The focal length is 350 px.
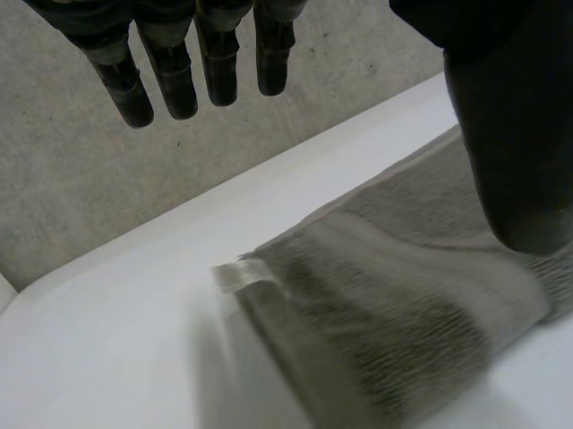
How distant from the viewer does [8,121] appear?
541mm

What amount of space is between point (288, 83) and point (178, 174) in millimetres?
273

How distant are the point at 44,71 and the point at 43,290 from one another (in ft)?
1.112

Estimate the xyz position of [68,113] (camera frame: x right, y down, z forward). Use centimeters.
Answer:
(-35.5, -17.0, 56.5)

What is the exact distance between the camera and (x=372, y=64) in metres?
0.727

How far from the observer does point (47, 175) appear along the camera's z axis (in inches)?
22.70

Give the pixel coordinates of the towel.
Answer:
[403, 286]

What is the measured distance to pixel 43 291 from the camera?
52.7cm

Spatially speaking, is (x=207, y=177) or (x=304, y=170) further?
(x=207, y=177)

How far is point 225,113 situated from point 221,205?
19.8cm

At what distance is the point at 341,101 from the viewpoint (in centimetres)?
72.3

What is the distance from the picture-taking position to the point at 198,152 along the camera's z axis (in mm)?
649

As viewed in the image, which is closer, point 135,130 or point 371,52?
point 135,130

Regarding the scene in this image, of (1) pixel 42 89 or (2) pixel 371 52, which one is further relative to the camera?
(2) pixel 371 52

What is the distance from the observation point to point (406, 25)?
0.735 meters

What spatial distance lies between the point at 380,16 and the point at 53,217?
0.726 meters

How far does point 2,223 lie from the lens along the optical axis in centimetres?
57.1

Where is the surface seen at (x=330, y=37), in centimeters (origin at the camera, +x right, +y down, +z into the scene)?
(8.5, -35.2, 68.3)
